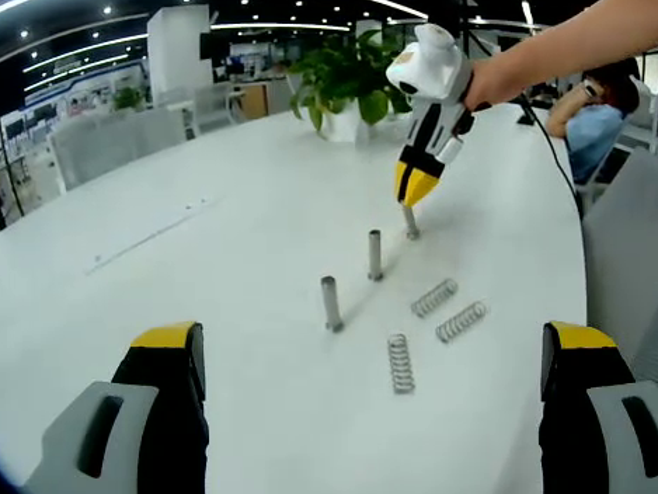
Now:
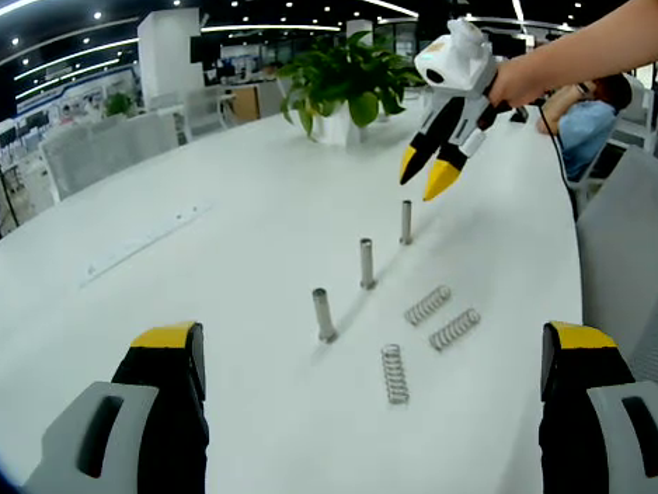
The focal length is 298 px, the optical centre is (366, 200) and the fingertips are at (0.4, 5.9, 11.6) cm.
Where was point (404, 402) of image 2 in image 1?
[410, 392]
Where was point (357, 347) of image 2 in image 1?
[363, 337]
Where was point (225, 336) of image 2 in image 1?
[230, 325]
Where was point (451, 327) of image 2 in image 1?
[457, 320]
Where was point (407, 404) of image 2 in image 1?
[412, 395]
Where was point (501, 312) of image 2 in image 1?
[507, 307]
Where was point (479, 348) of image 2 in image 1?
[483, 342]
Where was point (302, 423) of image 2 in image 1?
[307, 411]
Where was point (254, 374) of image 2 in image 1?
[260, 361]
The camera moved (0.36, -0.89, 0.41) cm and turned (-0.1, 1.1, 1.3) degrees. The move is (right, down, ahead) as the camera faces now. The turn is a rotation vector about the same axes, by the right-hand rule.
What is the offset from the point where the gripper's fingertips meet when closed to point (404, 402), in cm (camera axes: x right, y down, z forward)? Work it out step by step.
Match in image 1: (410, 392)
Lens distortion: too large to triangulate
Depth ≈ 18.8 cm
Right of the camera ≈ 2.9 cm
Down from the camera ≈ 15.5 cm
Offset = (right, down, depth) - fingertips = (2.9, 15.5, 18.8) - (0.4, 5.9, 11.6) = (2.5, 9.6, 7.2) cm
Would the fingertips close on that exact spot? no
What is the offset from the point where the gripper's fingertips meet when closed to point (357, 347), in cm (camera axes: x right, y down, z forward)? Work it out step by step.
Match in image 1: (363, 337)
Lens distortion: too large to triangulate
Depth ≈ 24.0 cm
Right of the camera ≈ -0.9 cm
Down from the camera ≈ 13.0 cm
Offset = (right, down, depth) - fingertips = (-0.9, 13.0, 24.0) - (0.4, 5.9, 11.6) = (-1.3, 7.1, 12.4) cm
Would the fingertips close on that exact spot? no
